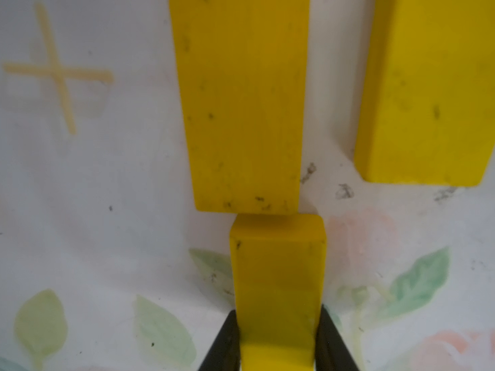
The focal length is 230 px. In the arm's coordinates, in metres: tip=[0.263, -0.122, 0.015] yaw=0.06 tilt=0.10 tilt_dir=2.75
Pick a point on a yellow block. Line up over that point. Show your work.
Yellow block: pixel (278, 279)
Spot straight below the gripper: (279, 322)
Offset right in the picture ≈ 0.001 m
Offset up in the picture ≈ 0.032 m
Picture right, in the arm's axes = (cos(yaw), sin(yaw)) = (cos(0.06), sin(0.06)) = (0.998, 0.060)
Picture up, in the arm's axes = (-sin(yaw), cos(yaw)) = (-0.060, 0.998)
Move = offset right * picture right + offset up * picture up = 0.001 * (0.998, 0.060) + 0.032 * (-0.060, 0.998) = (-0.001, 0.032) m
New position = tip + move = (0.263, -0.122) + (-0.001, 0.032) = (0.262, -0.090) m
Distance to move = sqrt((-0.001)^2 + 0.032^2) = 0.032 m
Lined up before the move (within 0.02 m)? 0.032 >= 0.02, so no
